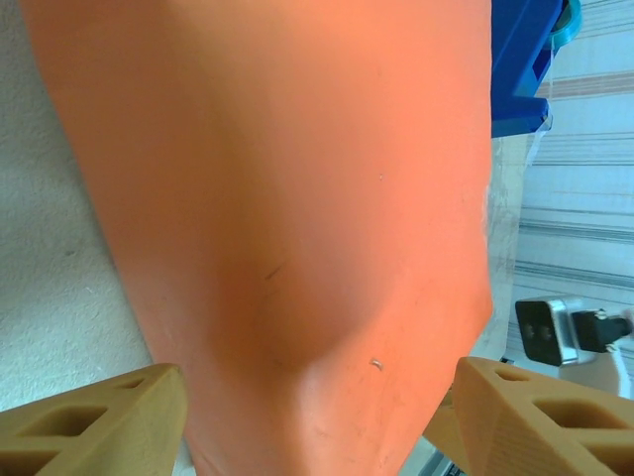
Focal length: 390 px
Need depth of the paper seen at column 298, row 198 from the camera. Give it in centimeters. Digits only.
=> 8.1
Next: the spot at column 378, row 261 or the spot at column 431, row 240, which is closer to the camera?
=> spot at column 378, row 261
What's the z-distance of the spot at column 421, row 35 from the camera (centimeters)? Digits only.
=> 11.4
